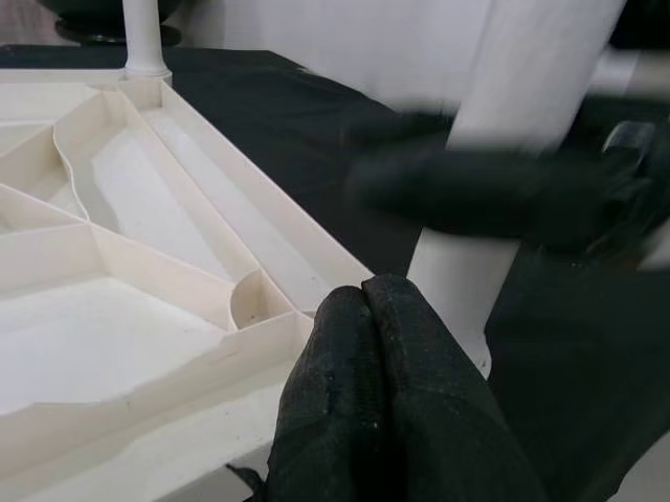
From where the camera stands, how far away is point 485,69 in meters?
0.113

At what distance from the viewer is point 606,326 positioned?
29.9 centimetres

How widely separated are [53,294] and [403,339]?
0.230 m

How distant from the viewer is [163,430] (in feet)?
0.547

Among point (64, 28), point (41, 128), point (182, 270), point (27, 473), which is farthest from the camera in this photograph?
point (64, 28)

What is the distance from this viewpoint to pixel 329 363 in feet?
0.214

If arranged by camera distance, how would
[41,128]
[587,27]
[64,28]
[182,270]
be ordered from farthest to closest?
[64,28], [41,128], [182,270], [587,27]

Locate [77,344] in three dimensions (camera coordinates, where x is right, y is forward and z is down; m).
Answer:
(-0.126, 0.206, 0.045)

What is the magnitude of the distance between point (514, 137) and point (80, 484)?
0.179m

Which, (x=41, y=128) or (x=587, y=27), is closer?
(x=587, y=27)

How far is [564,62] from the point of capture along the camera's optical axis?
105 mm

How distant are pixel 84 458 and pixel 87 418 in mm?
14

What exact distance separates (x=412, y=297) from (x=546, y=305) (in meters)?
0.262

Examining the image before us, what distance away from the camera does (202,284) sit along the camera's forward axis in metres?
0.209

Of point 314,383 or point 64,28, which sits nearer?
point 314,383

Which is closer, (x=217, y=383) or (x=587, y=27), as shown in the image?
(x=587, y=27)

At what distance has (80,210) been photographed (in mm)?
278

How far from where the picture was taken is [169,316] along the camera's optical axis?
0.228 metres

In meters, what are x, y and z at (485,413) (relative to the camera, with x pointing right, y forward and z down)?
(0.020, 0.058, 0.022)

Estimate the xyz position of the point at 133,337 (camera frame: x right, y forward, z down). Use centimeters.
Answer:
(-10.3, 21.5, 4.3)

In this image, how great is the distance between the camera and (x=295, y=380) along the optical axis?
68mm

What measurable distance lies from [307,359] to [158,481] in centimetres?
11.9

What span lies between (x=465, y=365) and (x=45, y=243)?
23.5 centimetres
